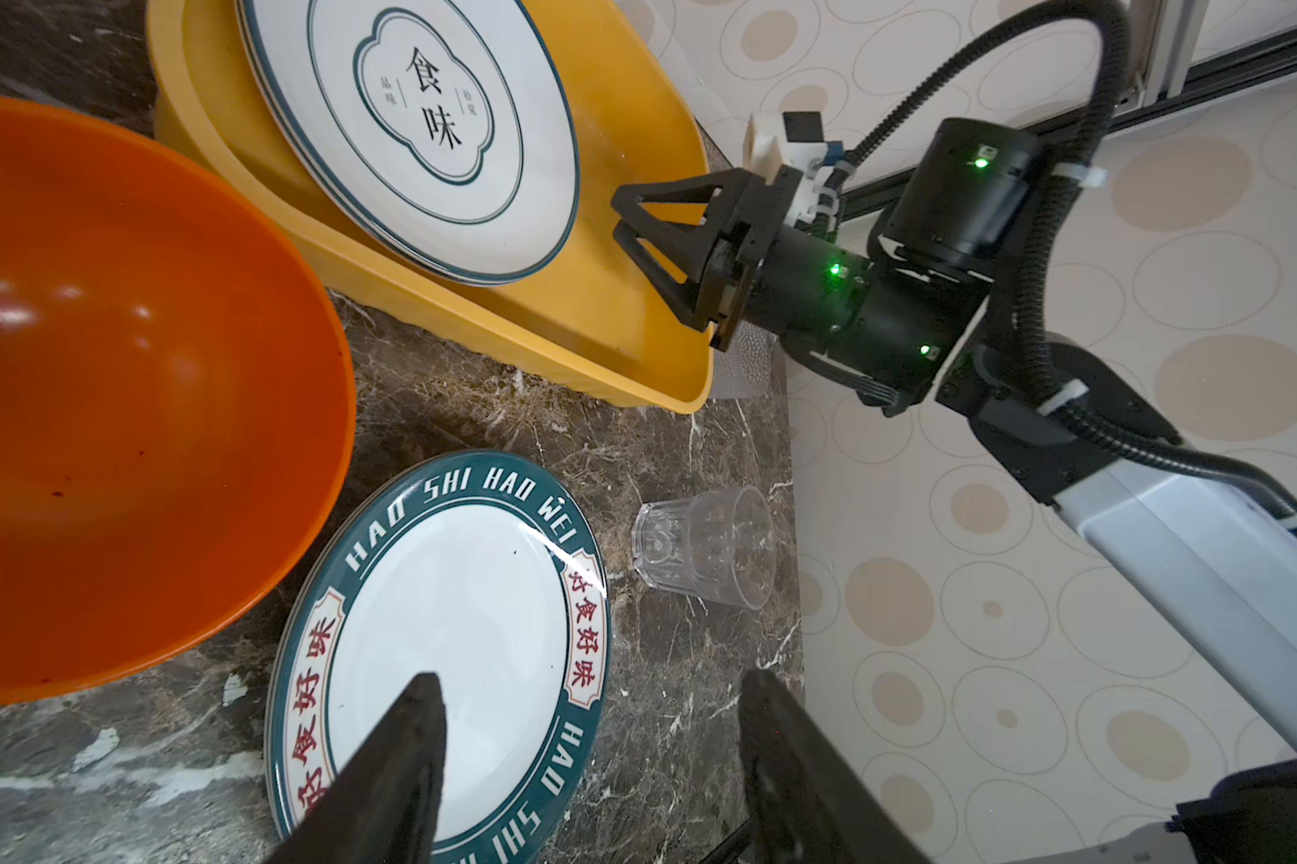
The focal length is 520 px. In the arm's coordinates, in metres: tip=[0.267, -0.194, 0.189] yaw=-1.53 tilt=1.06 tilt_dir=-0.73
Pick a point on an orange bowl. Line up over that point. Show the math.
Orange bowl: at (74, 393)
Going straight down, the gripper lands at: (224, 615)
Error right in the picture ≈ -0.059 m
Error up in the picture ≈ 0.065 m
Picture right, in the arm's axes = (cos(yaw), sin(yaw)) = (cos(-1.53), sin(-1.53)) = (0.041, -0.999)
Picture up, in the arm's axes = (-sin(yaw), cos(yaw)) = (0.999, 0.041)
Move = error right * picture right + error up * picture up = -0.059 * (0.041, -0.999) + 0.065 * (0.999, 0.041) = (0.063, 0.062) m
Target = tip + move = (0.267, -0.194) + (0.063, 0.062) = (0.330, -0.132) m
Length of the move = sqrt(0.063^2 + 0.062^2) = 0.088 m
Lined up before the move (within 0.02 m)? 0.088 >= 0.02, so no
